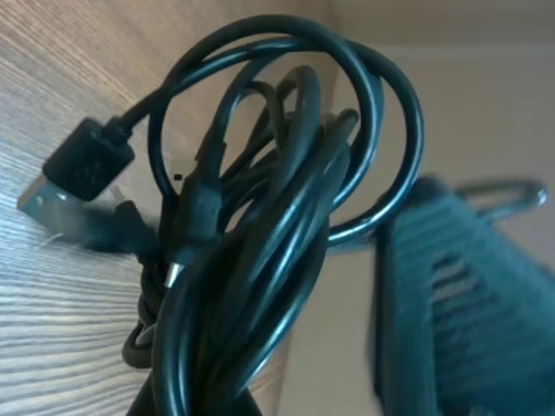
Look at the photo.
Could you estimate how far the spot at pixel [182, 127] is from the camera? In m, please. About 0.414 metres from the camera.
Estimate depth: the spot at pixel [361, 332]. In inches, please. 34.9 inches from the camera.
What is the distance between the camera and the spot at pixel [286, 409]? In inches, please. I'd estimate 35.1 inches.
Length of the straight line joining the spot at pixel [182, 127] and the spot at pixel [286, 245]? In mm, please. Best guess: 344 millimetres.
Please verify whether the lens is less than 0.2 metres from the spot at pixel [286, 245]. yes
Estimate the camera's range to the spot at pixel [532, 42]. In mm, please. Roughly 895 millimetres from the viewpoint.
